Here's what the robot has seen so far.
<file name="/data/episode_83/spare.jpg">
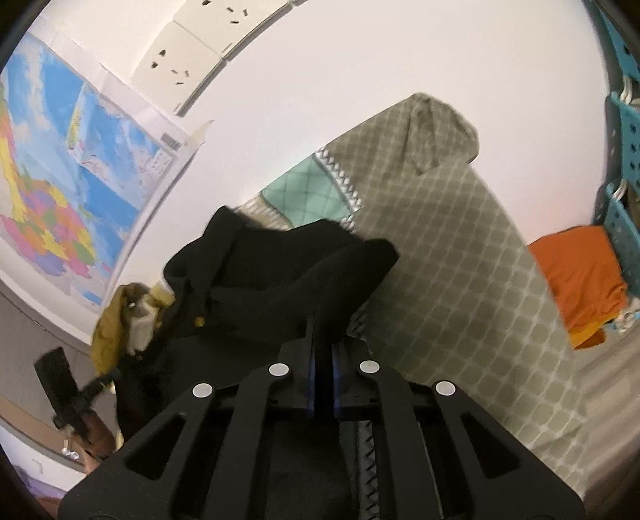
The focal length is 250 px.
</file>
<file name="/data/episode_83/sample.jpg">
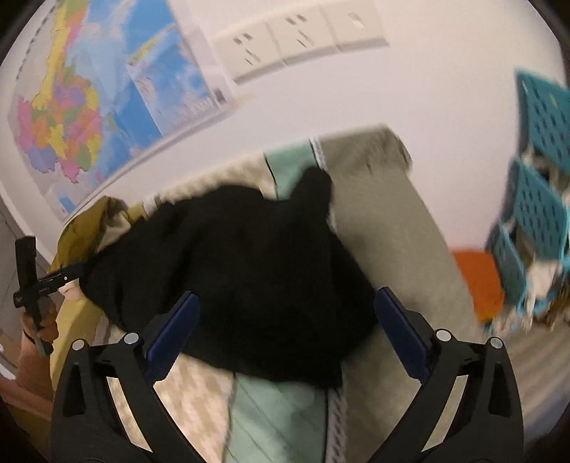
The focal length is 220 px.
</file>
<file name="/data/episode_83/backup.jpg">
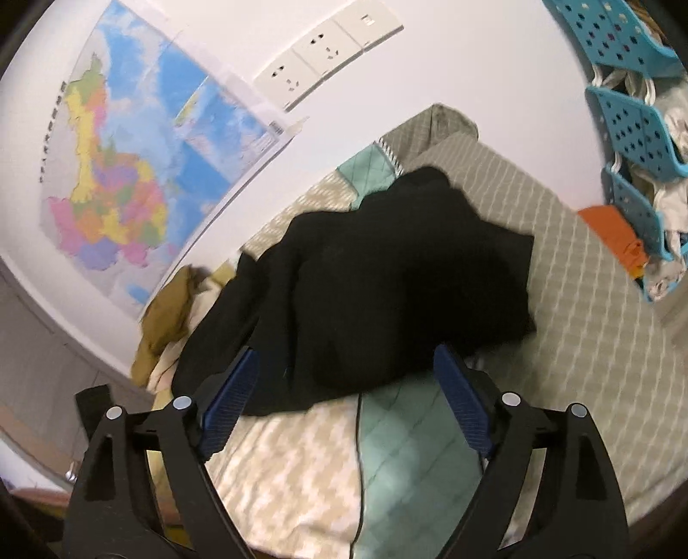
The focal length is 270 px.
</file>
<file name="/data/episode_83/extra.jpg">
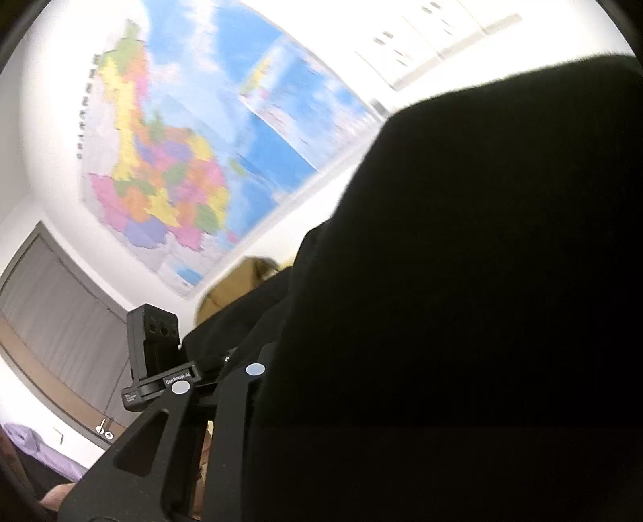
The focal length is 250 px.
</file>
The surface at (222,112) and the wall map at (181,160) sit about 0.171 m from each other.
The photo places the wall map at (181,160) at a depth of 0.469 m.
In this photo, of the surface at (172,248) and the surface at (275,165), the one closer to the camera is the surface at (275,165).
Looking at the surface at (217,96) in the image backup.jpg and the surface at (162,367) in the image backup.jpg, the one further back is the surface at (162,367) in the image backup.jpg.
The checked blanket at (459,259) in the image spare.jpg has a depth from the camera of 0.125 m.
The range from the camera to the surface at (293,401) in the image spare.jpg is 0.066 m.
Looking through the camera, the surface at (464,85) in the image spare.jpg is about 0.154 m away.
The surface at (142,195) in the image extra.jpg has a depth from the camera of 0.568 m.
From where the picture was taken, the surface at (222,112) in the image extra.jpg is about 0.376 m away.
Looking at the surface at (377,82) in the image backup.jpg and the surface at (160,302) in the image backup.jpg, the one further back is the surface at (160,302) in the image backup.jpg.
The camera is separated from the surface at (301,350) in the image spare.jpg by 0.090 m.
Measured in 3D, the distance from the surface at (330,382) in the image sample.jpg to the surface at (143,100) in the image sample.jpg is 0.485 m.
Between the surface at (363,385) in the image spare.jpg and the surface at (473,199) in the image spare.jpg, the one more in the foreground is the surface at (363,385) in the image spare.jpg.
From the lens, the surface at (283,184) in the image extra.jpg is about 0.475 m away.
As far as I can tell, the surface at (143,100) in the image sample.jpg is 0.290 m from the camera.
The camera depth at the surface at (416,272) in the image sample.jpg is 0.155 m.
